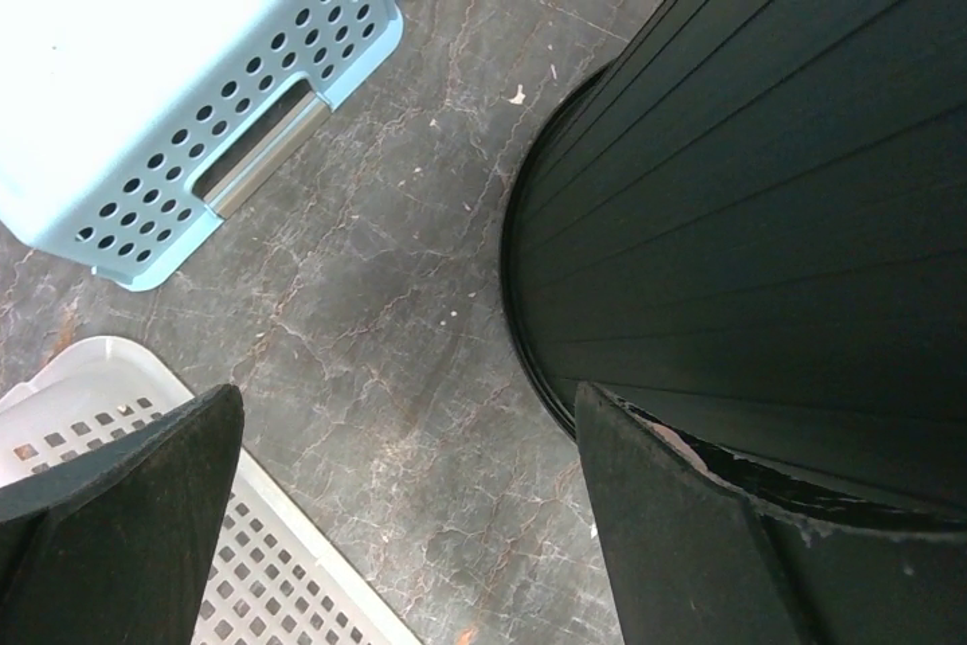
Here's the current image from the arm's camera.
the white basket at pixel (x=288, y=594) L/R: left
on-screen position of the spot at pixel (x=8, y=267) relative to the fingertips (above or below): above
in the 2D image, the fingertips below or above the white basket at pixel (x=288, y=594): above
